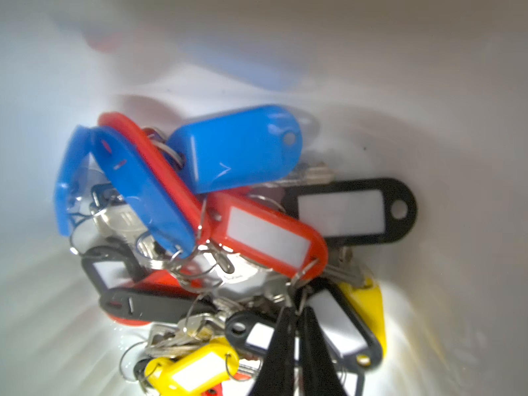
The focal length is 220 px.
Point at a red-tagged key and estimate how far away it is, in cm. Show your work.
Location: (255, 230)
Edge pixels: (206, 209), (326, 264)
Size in the image = sqrt((326 - 206)^2 + (264 - 209)^2) = 132 px
Actual size: about 4.7 cm
Depth = focal length * actual size / size in the image = 220 * 4.7 / 132 = 7.8 cm
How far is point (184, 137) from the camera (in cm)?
7.1
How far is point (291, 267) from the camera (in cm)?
8.4
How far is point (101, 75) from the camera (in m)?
0.077
